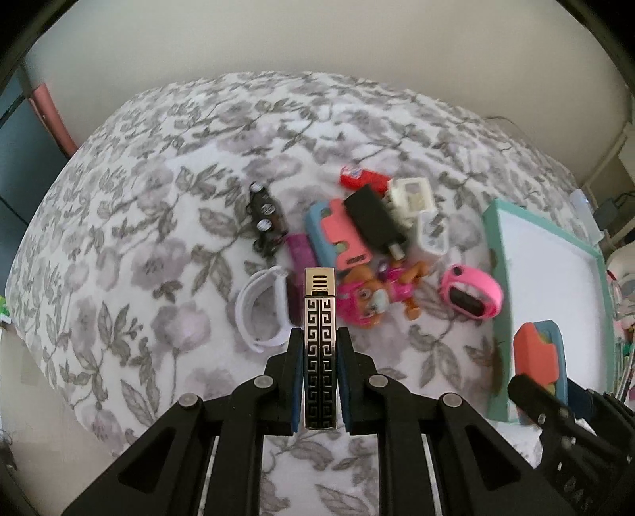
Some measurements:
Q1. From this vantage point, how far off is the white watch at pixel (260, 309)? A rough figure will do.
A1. About 20 cm

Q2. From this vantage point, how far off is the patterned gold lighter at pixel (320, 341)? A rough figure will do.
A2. About 11 cm

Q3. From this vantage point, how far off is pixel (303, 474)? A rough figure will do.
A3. About 14 cm

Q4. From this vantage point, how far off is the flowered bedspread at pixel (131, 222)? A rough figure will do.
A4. About 23 cm

